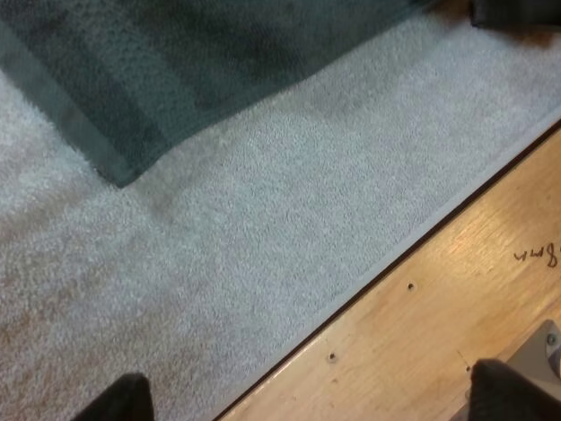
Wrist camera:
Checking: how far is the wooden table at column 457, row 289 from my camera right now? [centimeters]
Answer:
Close to 35.4 cm.
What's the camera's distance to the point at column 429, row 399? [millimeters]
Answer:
Roughly 347 mm from the viewpoint.
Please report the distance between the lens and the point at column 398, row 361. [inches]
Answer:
I'd estimate 13.5 in.
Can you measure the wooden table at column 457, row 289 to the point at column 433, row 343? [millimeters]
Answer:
About 38 mm, straight-line.
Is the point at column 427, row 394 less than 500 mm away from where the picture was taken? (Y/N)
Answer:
Y
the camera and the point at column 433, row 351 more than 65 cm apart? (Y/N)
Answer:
N
